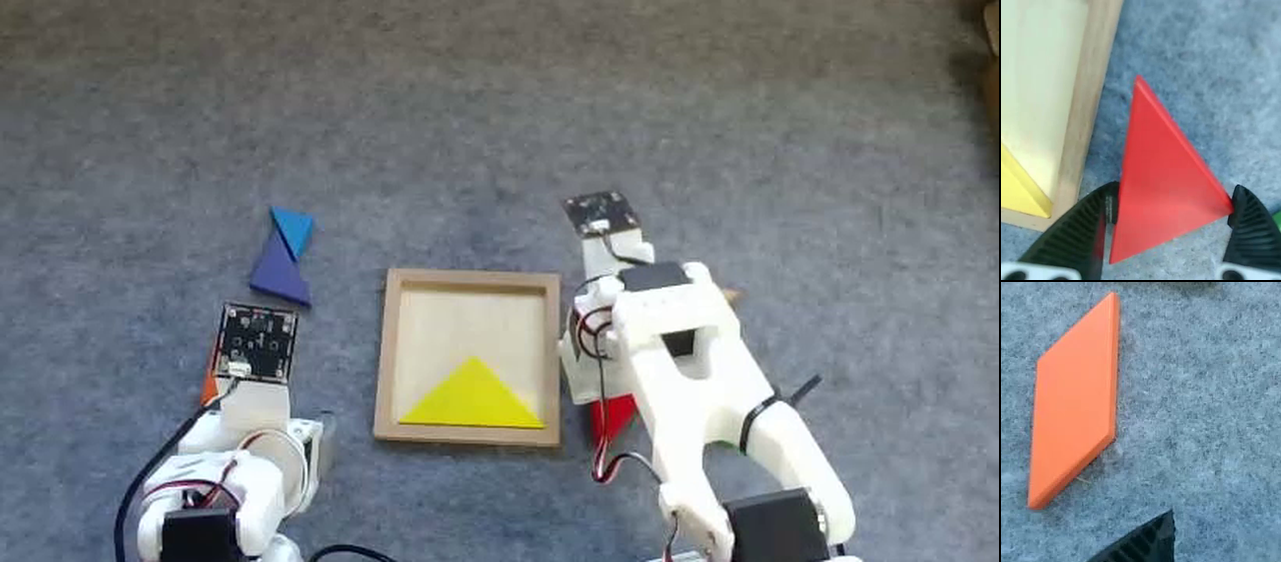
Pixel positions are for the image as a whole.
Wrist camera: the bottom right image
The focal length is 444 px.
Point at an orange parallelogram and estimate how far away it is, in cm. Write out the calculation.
Location: (1074, 399)
Opposite edges: (1033, 399), (1116, 403)
Size in pixels = sqrt((1116 - 1033)^2 + (403 - 399)^2) = 83 px
Actual size: about 2.7 cm
Depth = focal length * actual size / size in pixels = 444 * 2.7 / 83 = 14.4 cm
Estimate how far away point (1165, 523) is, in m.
0.122
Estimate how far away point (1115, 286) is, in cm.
15.3
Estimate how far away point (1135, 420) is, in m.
0.145
